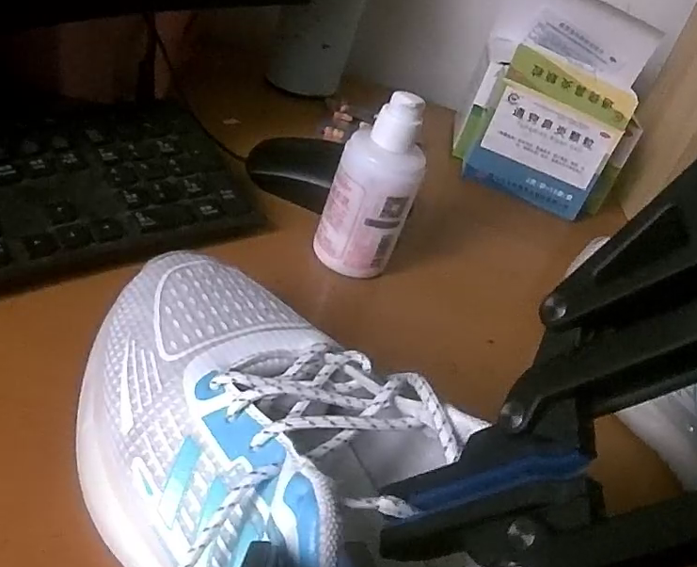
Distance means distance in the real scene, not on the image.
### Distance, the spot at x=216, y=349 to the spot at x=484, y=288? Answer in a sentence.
The segment joining the spot at x=216, y=349 and the spot at x=484, y=288 has a length of 23.4 cm.

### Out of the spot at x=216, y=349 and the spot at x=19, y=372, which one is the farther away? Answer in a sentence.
For the spot at x=216, y=349 versus the spot at x=19, y=372, the deeper object is the spot at x=19, y=372.

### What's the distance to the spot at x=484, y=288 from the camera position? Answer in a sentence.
Measured from the camera, the spot at x=484, y=288 is 43.5 cm away.

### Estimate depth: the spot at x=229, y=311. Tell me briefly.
The spot at x=229, y=311 sits 26.6 cm from the camera.

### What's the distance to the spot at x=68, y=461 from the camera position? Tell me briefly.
The depth of the spot at x=68, y=461 is 25.8 cm.

